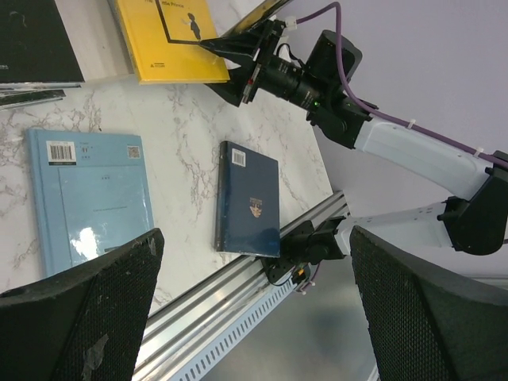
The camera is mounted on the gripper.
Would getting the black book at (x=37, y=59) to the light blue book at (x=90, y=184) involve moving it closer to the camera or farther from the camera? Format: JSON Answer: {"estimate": "farther"}
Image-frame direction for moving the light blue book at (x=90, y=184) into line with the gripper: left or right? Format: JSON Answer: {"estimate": "right"}
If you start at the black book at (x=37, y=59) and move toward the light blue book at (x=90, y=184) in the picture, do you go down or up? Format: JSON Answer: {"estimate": "down"}
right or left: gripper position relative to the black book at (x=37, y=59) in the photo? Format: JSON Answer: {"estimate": "right"}
